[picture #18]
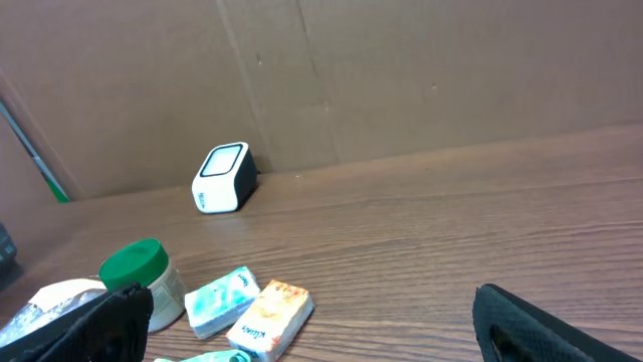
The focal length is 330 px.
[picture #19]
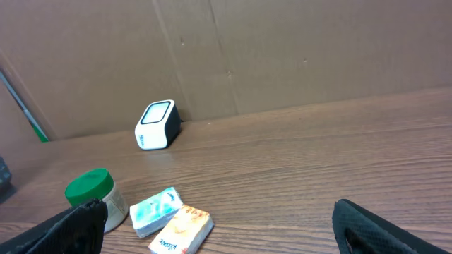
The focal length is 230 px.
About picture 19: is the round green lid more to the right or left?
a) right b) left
b)
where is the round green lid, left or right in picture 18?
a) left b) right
a)
